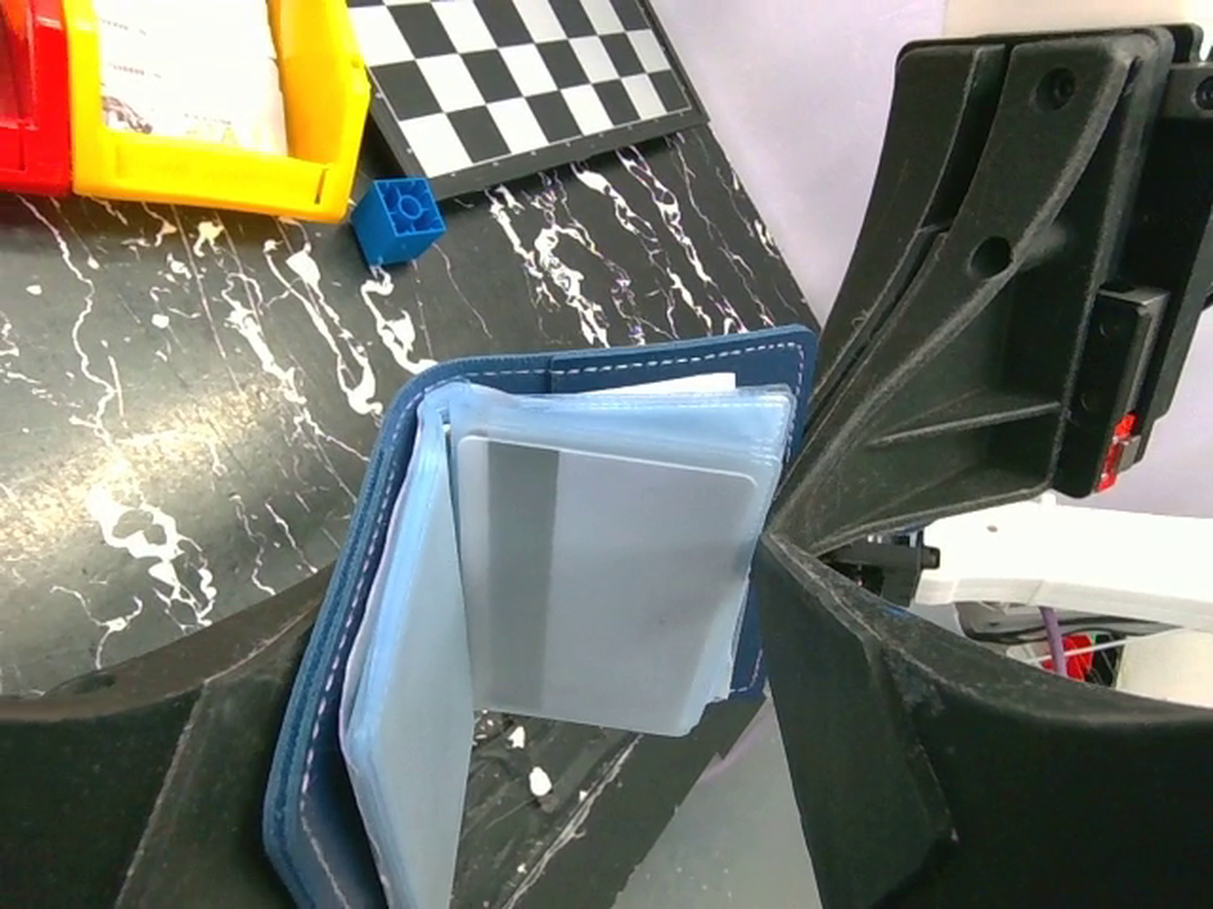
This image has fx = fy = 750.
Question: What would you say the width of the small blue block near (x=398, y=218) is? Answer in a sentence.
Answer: The width across the small blue block near (x=398, y=218) works out to 4.7 centimetres.

